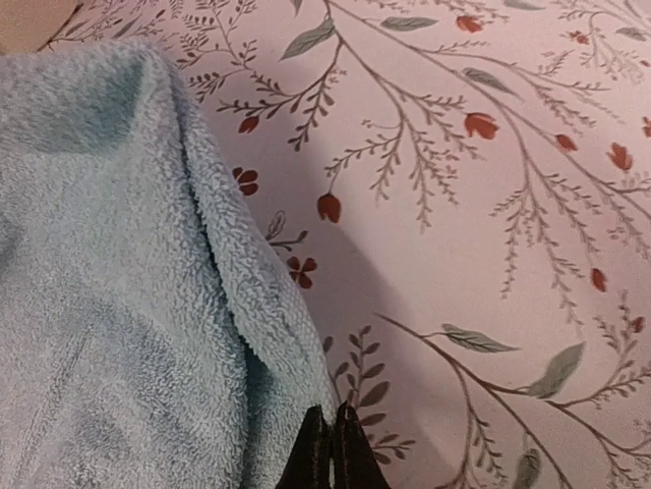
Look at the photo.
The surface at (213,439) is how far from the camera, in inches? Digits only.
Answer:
4.0
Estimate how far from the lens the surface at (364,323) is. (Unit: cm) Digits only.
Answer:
11.4
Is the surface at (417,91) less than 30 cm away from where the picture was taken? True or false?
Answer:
true
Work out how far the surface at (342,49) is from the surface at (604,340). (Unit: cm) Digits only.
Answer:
17.5
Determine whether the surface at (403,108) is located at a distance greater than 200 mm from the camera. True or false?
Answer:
false
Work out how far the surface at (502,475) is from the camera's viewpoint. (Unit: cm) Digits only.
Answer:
9.0
